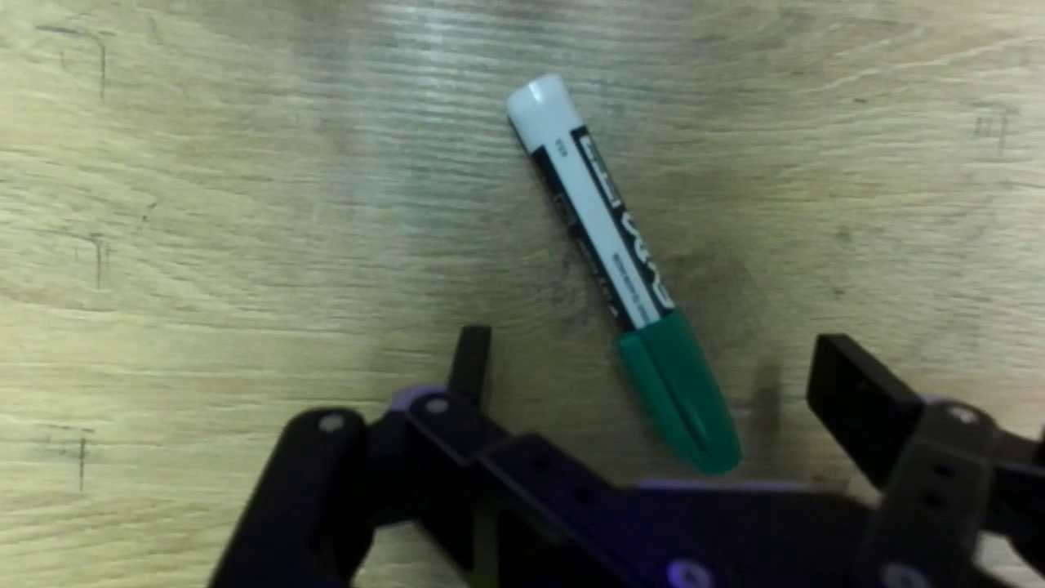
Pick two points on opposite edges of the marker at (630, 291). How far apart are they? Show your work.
Real size ≈ 12.6 cm
Endpoints: (529, 81), (718, 474)
Apparent size = sqrt((718 - 529)^2 + (474 - 81)^2) = 436 px
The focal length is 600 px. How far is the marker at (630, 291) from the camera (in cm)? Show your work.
Distance from the camera = focal length * real size / apparent size = 600 * 12.6 / 436 = 17.3 cm
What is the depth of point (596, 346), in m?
0.190
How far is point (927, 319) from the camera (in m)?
0.193
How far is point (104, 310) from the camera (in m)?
0.185
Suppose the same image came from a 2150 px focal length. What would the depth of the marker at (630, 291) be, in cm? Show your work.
Distance from the camera = focal length * real size / apparent size = 2150 * 12.6 / 436 = 62.1 cm
